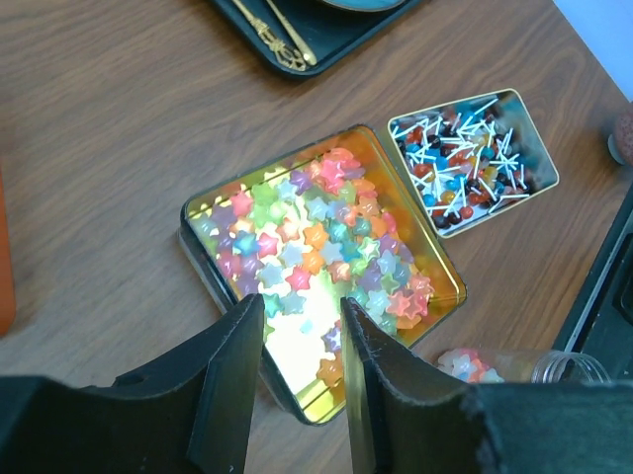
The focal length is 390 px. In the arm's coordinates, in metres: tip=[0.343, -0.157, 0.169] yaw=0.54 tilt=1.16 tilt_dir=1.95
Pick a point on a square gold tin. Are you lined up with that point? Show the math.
Square gold tin: pixel (293, 353)
Spot straight below the gripper: (236, 327)
Error right in the picture ≈ 0.044 m
Error up in the picture ≈ -0.018 m
Picture right, in the arm's axes = (cos(yaw), sin(yaw)) = (cos(0.54), sin(0.54)) = (0.858, 0.514)
Picture up, in the arm's axes = (-sin(yaw), cos(yaw)) = (-0.514, 0.858)
Move = error right * picture right + error up * picture up = 0.044 * (0.858, 0.514) + (-0.018) * (-0.514, 0.858) = (0.047, 0.007) m
New position = tip + move = (0.343, -0.157) + (0.047, 0.007) = (0.390, -0.150) m
Distance to move = sqrt(0.047^2 + 0.007^2) = 0.048 m
Lined up (within 0.02 m)? 0.048 >= 0.02, so no
